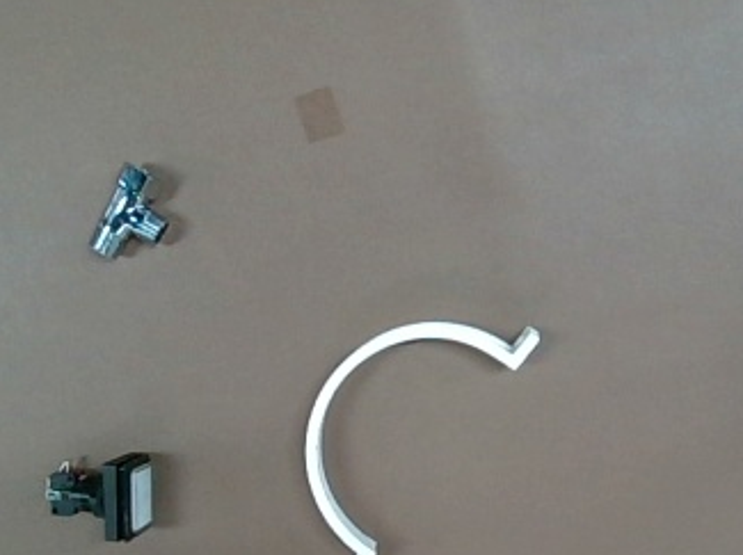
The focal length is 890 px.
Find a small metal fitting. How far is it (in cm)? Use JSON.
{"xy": [126, 220], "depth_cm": 53.7}
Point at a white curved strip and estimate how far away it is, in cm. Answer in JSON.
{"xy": [513, 355], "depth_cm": 55.2}
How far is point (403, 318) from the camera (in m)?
0.564
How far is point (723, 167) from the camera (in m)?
0.561
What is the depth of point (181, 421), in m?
0.566
